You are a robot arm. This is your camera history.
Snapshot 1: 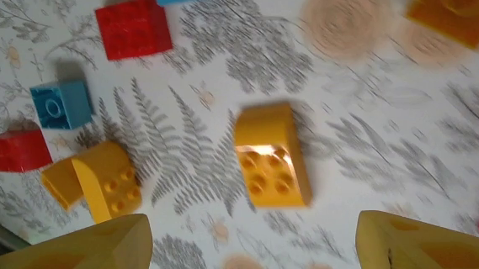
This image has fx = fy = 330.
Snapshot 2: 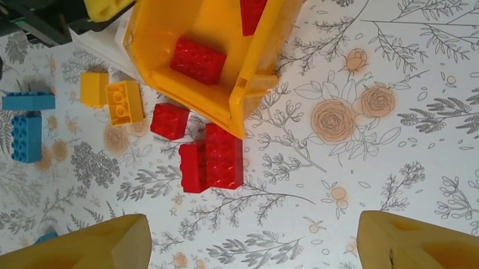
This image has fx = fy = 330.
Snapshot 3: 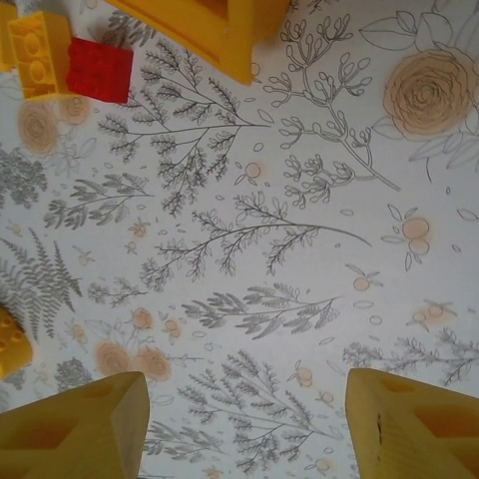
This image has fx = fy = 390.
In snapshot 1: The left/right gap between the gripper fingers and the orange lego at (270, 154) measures 0.4 inches to the right.
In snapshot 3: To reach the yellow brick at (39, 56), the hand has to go left.
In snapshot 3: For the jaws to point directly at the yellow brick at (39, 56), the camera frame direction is up.
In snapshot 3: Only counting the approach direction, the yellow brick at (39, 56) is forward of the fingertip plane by 8.0 inches.
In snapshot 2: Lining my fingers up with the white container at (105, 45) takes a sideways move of 5.9 inches to the left.
